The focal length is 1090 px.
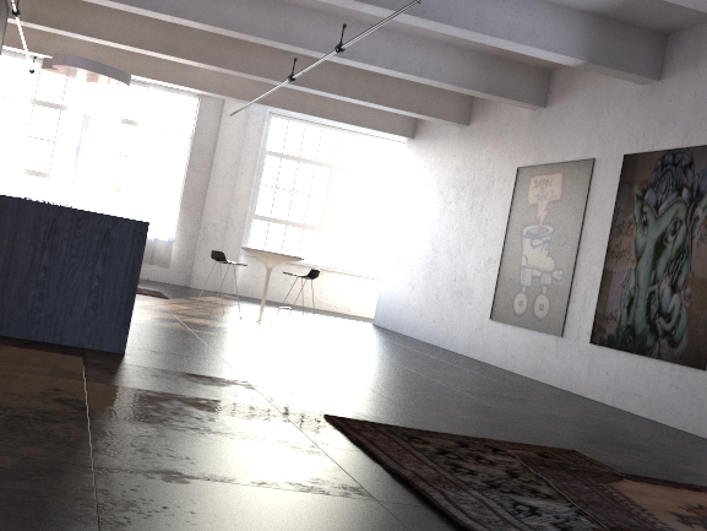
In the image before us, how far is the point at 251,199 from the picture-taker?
72.2 feet

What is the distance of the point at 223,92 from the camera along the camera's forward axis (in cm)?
1888

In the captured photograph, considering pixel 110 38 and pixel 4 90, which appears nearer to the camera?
pixel 110 38

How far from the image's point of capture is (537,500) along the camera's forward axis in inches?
188

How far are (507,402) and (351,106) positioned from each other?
1091 cm

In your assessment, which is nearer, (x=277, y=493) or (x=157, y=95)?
(x=277, y=493)

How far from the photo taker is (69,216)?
7.71 metres

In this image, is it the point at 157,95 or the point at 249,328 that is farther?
the point at 157,95

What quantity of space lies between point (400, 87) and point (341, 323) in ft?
13.5

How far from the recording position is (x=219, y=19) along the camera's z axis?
13122 mm

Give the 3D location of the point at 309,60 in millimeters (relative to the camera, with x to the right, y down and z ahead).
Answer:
(-661, -3074, 16341)

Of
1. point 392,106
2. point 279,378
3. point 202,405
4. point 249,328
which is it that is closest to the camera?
point 202,405

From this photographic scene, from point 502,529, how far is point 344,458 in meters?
1.22

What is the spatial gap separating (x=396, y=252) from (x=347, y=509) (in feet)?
51.0

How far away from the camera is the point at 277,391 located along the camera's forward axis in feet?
23.8

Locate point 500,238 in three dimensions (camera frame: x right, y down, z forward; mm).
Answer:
(2031, -372, 14897)

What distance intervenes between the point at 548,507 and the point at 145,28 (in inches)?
493

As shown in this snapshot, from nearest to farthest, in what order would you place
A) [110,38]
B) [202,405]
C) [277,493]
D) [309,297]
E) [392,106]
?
1. [277,493]
2. [202,405]
3. [110,38]
4. [392,106]
5. [309,297]

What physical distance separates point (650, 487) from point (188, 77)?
47.2ft

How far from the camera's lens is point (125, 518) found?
133 inches

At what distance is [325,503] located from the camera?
4.09 meters

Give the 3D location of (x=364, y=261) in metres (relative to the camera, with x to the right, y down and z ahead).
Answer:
(0.24, -0.08, 22.78)

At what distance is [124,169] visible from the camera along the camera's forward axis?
2132 centimetres
